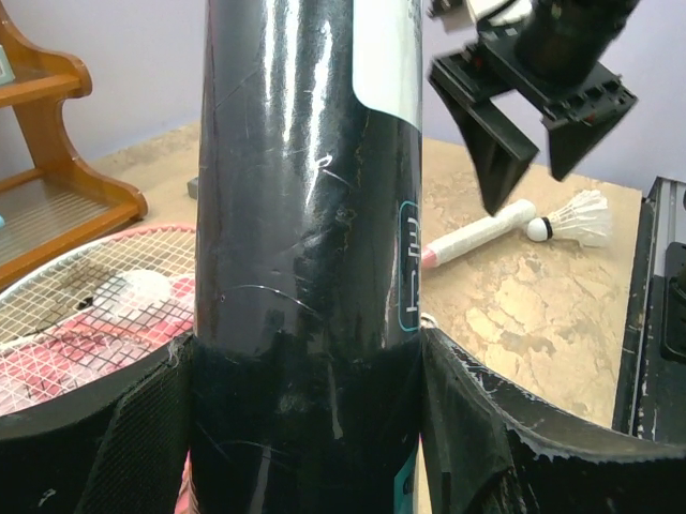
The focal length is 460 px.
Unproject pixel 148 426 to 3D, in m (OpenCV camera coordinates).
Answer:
(-0.043, 0.038, 0.101)

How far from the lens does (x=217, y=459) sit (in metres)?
0.112

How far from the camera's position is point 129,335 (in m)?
0.358

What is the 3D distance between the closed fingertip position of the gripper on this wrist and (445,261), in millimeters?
350

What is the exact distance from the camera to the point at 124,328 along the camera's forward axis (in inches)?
14.23

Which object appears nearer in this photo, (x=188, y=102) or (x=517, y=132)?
(x=517, y=132)

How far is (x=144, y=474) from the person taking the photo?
9.9 cm

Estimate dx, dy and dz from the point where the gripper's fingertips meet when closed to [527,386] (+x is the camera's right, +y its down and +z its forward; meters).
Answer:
(0.154, 0.076, 0.215)

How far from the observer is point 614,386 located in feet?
1.204

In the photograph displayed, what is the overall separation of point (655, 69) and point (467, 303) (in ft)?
1.474

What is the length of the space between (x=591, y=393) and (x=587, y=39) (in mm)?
258

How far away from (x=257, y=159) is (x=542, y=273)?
17.33 inches

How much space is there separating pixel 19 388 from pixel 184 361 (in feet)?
0.950

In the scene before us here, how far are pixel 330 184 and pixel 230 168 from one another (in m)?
0.025

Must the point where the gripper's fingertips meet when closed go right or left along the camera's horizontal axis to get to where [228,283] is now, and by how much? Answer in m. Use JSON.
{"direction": "left", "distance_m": 0.020}

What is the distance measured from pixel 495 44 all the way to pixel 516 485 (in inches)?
12.48

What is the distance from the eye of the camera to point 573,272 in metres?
0.488

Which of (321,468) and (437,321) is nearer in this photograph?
(321,468)

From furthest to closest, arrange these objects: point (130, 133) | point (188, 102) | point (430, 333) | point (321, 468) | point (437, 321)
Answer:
point (188, 102), point (130, 133), point (437, 321), point (430, 333), point (321, 468)

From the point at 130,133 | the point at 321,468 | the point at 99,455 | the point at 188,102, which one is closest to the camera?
the point at 99,455

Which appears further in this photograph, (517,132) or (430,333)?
(517,132)

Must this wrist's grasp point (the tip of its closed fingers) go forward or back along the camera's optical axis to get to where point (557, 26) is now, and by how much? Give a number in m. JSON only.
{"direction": "forward", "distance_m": 0.131}

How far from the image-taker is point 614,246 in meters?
0.530

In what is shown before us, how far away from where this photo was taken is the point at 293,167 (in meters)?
0.110

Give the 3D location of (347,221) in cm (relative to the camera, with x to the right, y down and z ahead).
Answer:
(0.1, -0.9, 11.1)

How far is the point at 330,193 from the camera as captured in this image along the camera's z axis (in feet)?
0.361

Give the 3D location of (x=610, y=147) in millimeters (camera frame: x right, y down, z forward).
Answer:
(399, -164, 683)
